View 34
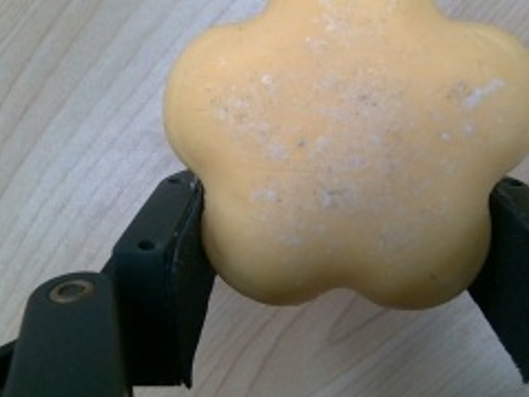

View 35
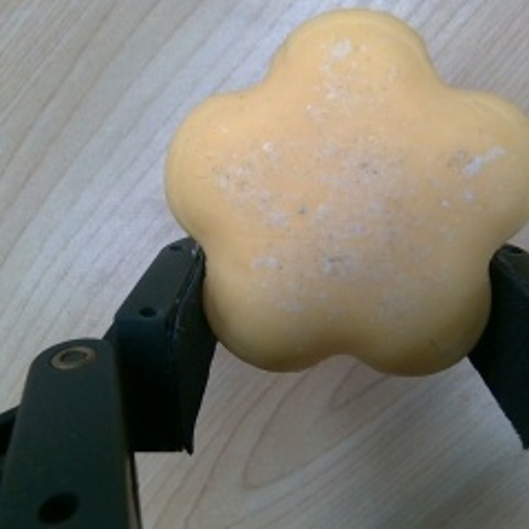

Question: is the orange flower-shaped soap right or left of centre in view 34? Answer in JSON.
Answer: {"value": "right"}

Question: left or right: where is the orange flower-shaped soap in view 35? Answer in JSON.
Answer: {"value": "right"}

